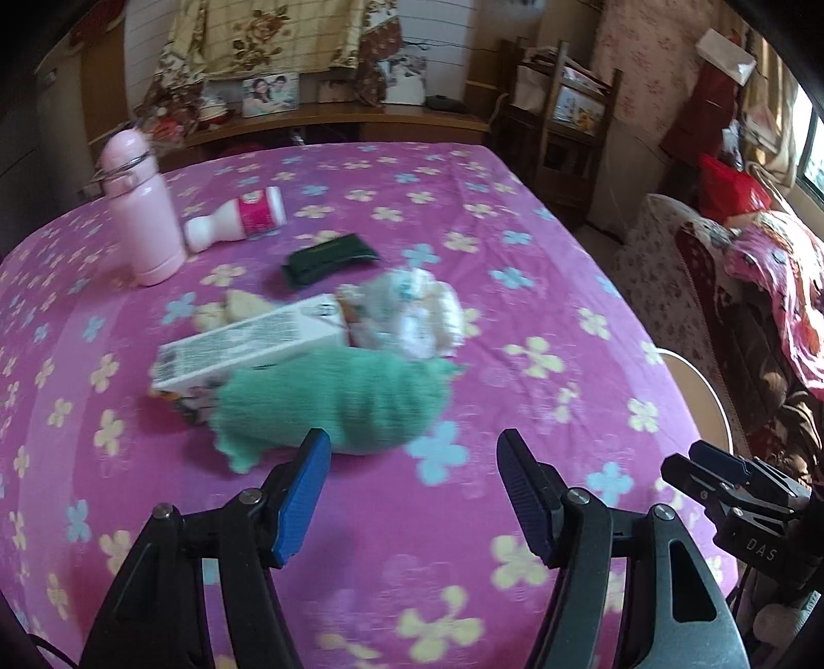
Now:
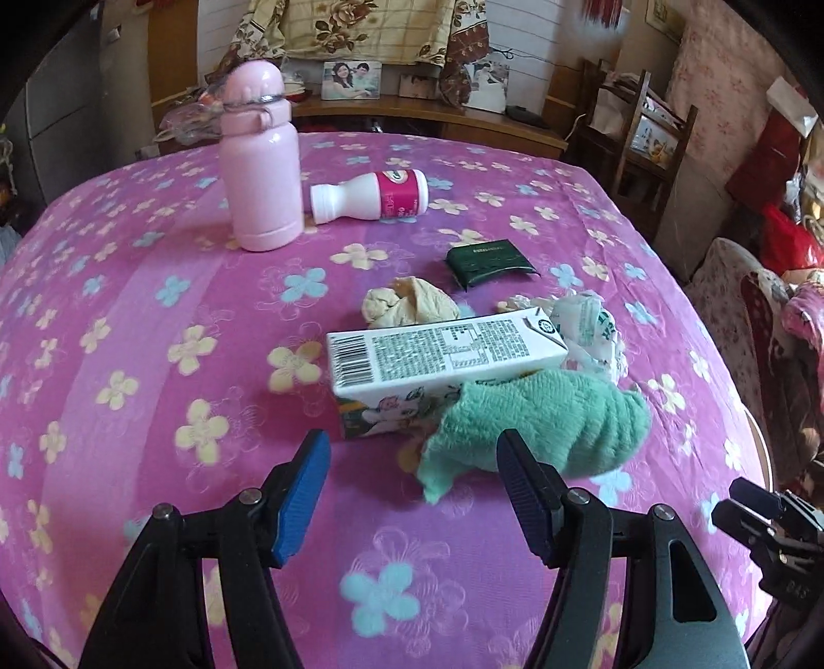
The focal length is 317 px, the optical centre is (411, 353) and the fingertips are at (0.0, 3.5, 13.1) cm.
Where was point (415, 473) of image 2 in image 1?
[217, 447]
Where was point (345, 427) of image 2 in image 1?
[182, 416]
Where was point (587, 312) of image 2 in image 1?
[388, 289]
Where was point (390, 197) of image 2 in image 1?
[247, 218]
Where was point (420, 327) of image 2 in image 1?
[219, 329]
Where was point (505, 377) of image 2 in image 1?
[277, 360]
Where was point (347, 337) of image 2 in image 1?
[170, 346]
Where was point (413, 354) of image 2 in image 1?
[205, 352]
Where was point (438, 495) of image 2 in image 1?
[246, 466]
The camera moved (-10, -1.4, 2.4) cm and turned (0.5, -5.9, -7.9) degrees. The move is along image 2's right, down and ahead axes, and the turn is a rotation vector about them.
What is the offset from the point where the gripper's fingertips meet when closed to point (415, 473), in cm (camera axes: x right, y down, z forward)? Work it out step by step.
In image 1: (217, 447)
Lens distortion: too large to triangulate
Depth by eye: about 15.6 cm
Right of the camera: about 0.2 cm
Down from the camera: about 6.2 cm
From the fingertips = (right, down, depth) - fingertips = (0.2, 6.2, 15.6) - (0.0, 3.5, 13.1) = (0.2, 2.7, 2.5) cm
Would closing now pinch that exact spot? no
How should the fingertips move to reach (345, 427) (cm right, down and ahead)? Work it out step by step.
In image 1: (182, 416)
Lens distortion: too large to triangulate
Depth by eye: about 14.9 cm
Right of the camera: about -3.2 cm
Down from the camera: about 3.6 cm
From the fingertips = (right, down, depth) - fingertips = (-3.2, 3.6, 14.9) - (0.0, 3.5, 13.1) = (-3.2, 0.1, 1.8) cm
Would closing now pinch that exact spot? no
